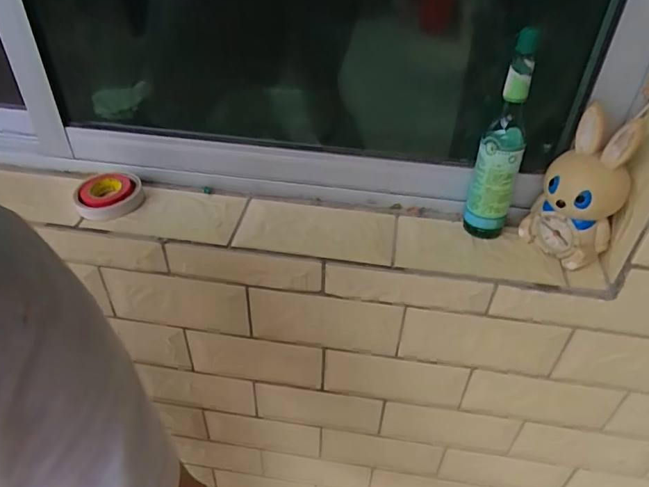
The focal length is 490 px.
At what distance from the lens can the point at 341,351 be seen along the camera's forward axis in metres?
0.680

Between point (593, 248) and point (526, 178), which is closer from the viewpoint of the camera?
point (593, 248)

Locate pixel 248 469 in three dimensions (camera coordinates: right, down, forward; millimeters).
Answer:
(-146, 432, 937)

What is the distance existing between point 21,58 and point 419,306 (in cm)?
59.0

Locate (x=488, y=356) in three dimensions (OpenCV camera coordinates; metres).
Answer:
(0.215, 0.148, 0.643)

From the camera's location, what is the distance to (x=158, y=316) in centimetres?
68.7

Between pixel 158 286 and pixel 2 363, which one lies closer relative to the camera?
pixel 2 363

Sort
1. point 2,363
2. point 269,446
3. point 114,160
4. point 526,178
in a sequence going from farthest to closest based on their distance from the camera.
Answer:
point 269,446 → point 114,160 → point 526,178 → point 2,363

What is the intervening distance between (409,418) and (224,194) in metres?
0.442

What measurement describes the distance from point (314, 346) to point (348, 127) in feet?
2.624

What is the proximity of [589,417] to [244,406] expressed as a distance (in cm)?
51.9

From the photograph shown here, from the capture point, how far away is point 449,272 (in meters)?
0.581

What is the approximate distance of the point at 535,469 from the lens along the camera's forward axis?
0.789 meters

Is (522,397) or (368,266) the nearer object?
(368,266)

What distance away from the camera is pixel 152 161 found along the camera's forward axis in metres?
0.689

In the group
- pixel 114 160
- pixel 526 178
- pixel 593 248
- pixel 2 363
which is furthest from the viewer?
pixel 114 160

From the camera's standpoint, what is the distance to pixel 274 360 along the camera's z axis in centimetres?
71.4

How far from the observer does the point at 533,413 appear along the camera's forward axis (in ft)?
2.315

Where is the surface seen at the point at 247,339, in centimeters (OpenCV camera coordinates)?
(-11.0, 13.6, 69.3)

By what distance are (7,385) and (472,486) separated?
842mm

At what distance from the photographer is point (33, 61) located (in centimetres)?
61.4

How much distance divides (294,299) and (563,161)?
1.175 ft

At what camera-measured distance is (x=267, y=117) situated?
1.338 meters
